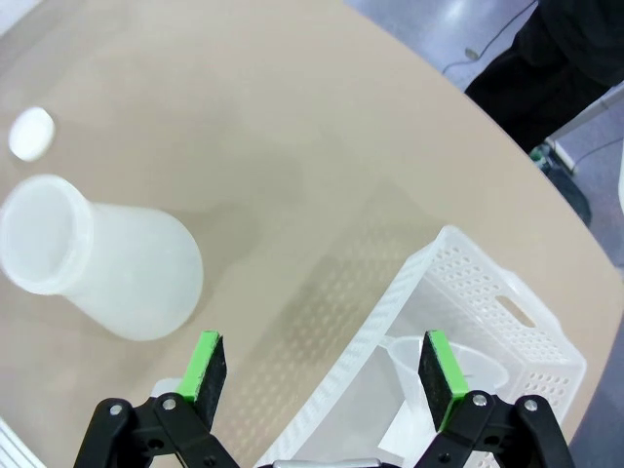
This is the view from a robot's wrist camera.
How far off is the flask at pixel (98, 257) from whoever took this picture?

Somewhere near 0.127 metres.

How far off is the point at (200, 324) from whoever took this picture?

Somewhere near 0.272 metres.

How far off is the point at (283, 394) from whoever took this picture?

Somewhere near 0.273 metres.

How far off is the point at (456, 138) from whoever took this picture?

Somewhere near 0.348 metres.

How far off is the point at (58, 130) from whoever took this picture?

Somewhere near 0.275 metres.

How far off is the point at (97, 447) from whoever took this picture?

Somewhere near 0.067 metres.

